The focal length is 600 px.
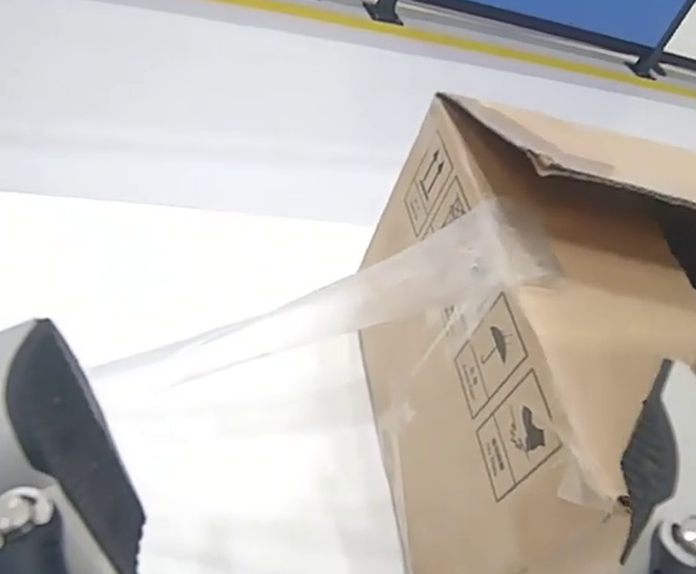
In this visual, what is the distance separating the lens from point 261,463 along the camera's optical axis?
32.7 centimetres

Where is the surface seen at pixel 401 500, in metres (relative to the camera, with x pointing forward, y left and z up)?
(0.316, -0.029, -0.116)

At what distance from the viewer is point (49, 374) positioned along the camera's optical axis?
0.100 meters

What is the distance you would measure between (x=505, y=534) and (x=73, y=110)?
5.111 feet

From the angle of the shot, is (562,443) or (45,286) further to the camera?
(45,286)

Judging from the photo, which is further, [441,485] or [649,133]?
[649,133]

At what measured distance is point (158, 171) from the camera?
143.4 cm

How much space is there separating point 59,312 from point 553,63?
2701mm

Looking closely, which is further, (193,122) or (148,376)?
(193,122)

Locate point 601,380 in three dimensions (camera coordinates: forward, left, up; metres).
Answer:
(0.218, -0.094, -0.035)

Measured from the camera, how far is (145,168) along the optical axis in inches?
56.24

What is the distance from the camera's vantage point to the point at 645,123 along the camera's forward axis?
251.9cm

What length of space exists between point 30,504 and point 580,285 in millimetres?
229

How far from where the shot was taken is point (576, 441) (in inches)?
7.61

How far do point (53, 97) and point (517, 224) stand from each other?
5.098 feet

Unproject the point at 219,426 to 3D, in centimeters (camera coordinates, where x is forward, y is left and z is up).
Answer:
(33.6, 7.2, -7.9)

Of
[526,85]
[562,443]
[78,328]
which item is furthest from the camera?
[526,85]

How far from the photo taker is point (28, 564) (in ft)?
0.244

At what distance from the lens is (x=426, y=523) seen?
28.5 centimetres

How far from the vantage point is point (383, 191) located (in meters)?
1.626

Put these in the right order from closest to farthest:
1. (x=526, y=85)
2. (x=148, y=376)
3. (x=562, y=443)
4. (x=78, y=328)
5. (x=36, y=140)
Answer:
1. (x=562, y=443)
2. (x=148, y=376)
3. (x=78, y=328)
4. (x=36, y=140)
5. (x=526, y=85)

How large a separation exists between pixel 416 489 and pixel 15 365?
242 mm

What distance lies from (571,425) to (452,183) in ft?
0.461
